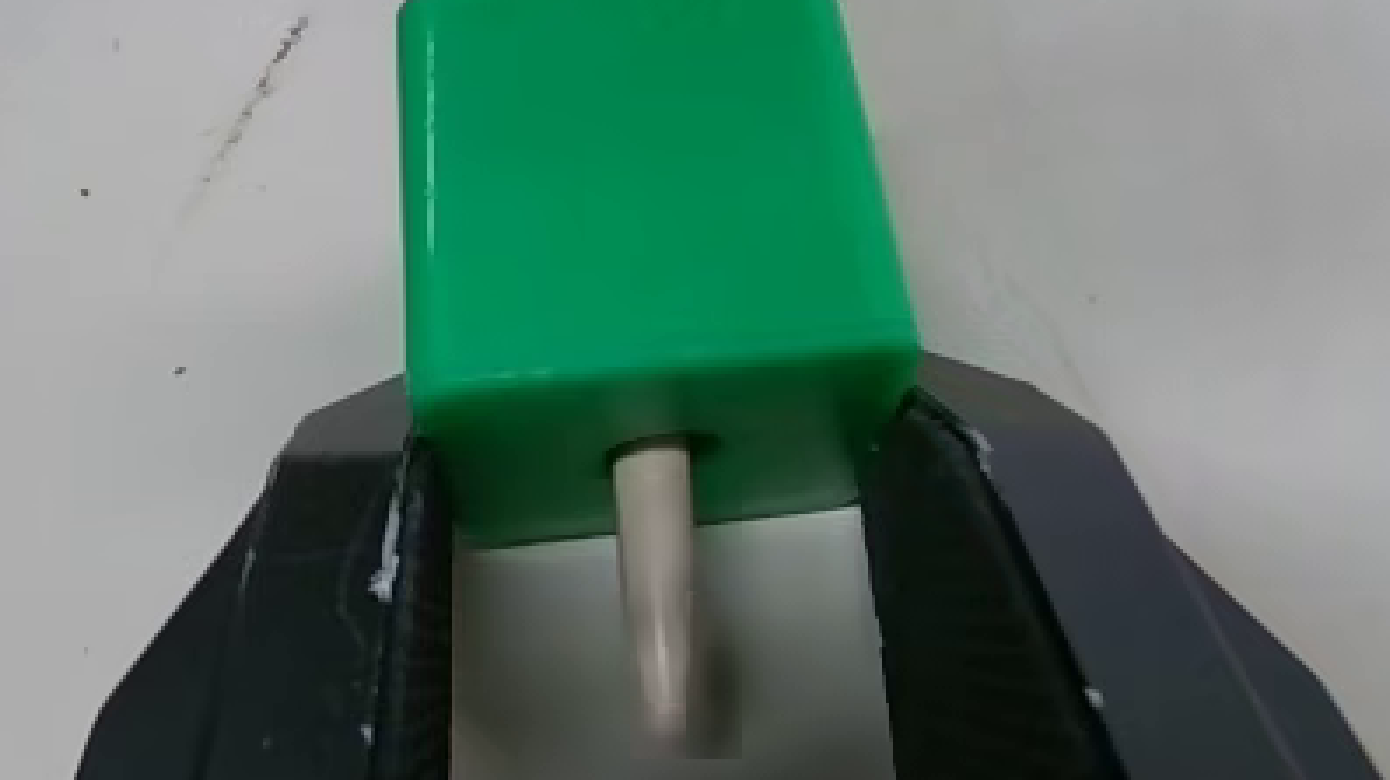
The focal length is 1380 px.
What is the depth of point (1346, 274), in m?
0.102
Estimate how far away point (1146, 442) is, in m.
0.099
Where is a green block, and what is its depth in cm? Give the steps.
Pixel: (649, 222)
Endpoints: (405, 274), (889, 220)
Apparent size = sqrt((889 - 405)**2 + (274 - 220)**2) = 487 px
True size ~ 2.9 cm
Distance = focal length * true size / apparent size = 1380 * 2.9 / 487 = 8.2 cm
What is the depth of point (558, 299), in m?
0.080
